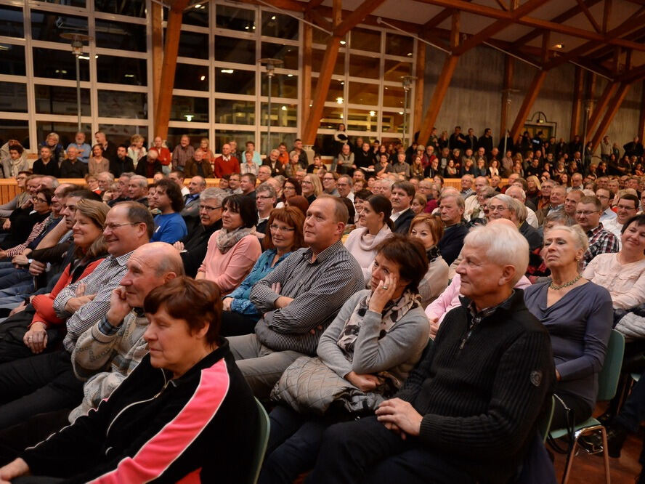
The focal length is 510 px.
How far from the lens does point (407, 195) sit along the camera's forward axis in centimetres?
473

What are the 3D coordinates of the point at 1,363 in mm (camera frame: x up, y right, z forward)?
(-575, -1515, 2414)

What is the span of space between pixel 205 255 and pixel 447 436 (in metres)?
2.67

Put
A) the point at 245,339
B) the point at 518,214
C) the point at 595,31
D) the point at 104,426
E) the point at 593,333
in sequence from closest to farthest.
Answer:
1. the point at 104,426
2. the point at 593,333
3. the point at 245,339
4. the point at 518,214
5. the point at 595,31

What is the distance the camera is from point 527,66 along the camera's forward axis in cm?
1645

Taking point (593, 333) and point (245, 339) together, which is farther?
point (245, 339)

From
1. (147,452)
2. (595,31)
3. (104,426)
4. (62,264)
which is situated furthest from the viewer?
(595,31)

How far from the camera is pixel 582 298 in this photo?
7.21ft

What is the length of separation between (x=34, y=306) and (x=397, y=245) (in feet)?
6.38

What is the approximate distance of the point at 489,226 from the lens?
174 cm

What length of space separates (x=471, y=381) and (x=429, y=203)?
5197 millimetres

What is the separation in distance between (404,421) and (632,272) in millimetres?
2147

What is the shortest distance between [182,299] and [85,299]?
121cm

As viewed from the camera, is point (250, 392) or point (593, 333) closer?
point (250, 392)

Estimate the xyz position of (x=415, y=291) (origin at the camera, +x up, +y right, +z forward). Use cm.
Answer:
(-20, 37, 204)

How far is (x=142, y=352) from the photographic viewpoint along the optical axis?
1913 millimetres

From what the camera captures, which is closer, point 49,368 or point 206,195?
point 49,368

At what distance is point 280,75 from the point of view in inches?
499

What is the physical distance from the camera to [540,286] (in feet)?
8.07

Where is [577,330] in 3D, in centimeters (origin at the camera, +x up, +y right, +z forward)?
(-37, 108, 216)

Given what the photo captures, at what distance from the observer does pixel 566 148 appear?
647 inches

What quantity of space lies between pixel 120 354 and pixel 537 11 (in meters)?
14.8

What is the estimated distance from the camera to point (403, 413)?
1.64 meters
